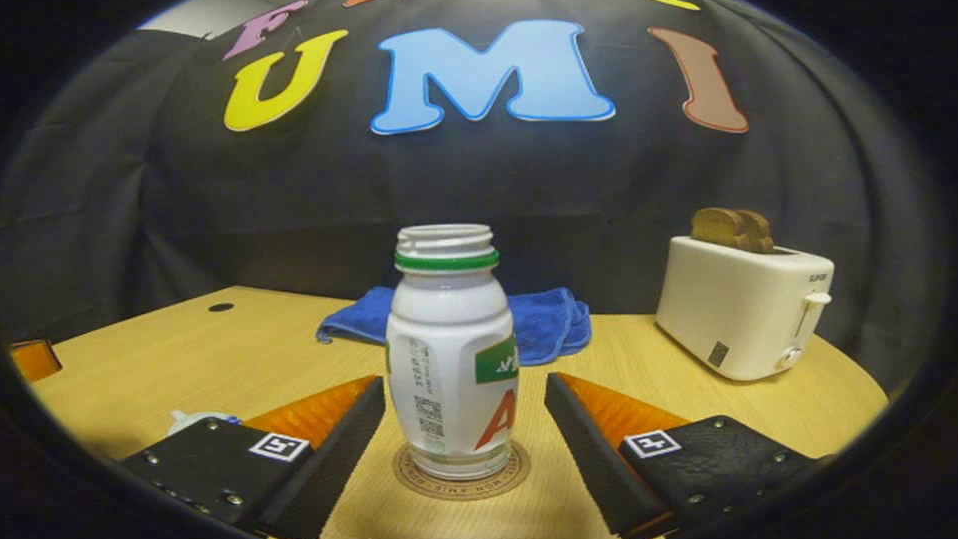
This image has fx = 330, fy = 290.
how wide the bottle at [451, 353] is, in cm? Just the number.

5.5

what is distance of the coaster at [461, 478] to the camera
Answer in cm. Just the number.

16.2

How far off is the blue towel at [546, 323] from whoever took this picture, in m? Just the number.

0.376

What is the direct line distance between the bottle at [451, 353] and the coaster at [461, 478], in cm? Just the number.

10.3

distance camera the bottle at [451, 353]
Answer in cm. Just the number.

12.5

